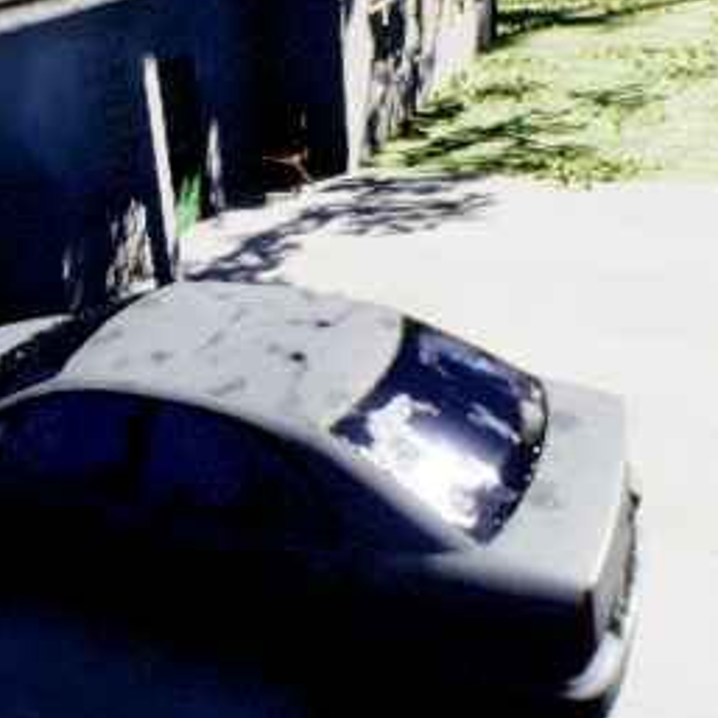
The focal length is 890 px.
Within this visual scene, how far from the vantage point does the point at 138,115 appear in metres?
7.38

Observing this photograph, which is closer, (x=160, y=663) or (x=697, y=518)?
(x=160, y=663)

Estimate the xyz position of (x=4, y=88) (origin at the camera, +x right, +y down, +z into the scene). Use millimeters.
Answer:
(-3309, -2520, 7660)

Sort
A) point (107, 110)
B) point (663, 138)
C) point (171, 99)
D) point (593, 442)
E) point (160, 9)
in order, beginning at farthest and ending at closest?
point (663, 138) > point (171, 99) > point (160, 9) > point (107, 110) > point (593, 442)

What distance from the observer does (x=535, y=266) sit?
9.50m

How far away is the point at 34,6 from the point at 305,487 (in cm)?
362

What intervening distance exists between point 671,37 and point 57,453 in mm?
18134

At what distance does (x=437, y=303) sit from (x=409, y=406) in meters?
4.37

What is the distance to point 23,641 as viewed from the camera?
17.1 feet

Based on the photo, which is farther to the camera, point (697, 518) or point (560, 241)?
point (560, 241)

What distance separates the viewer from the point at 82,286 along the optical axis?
8.81 metres

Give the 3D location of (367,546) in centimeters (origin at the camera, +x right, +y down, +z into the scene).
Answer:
(-1, 79, 425)

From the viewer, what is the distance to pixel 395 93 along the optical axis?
14.1 metres

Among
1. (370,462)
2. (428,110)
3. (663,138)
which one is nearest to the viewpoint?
(370,462)

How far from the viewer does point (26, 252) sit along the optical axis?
28.0 ft

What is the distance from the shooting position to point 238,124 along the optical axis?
38.5 feet

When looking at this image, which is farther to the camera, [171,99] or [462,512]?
[171,99]

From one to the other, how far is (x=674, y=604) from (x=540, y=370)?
2.49m

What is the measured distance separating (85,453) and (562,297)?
5.43 meters

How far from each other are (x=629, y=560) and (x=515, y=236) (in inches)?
227

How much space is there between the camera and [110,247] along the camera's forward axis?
8.90 meters

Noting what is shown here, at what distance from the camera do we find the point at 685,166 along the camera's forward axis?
12045 millimetres

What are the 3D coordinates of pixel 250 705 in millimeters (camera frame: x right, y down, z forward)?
(-605, 1712, 4923)
